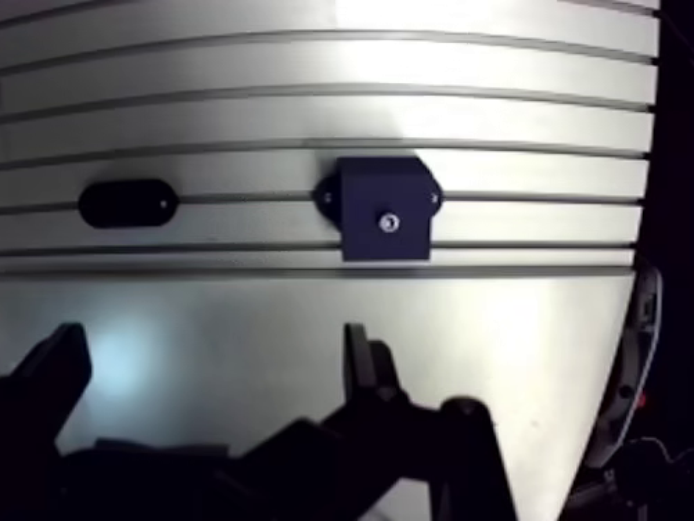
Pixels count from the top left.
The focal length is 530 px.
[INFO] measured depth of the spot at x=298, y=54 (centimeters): 44.3
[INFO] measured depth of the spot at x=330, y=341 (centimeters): 55.0
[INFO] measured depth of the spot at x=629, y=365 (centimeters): 56.0
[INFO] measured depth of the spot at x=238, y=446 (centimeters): 61.0
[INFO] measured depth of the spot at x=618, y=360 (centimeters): 57.4
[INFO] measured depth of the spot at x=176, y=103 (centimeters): 45.6
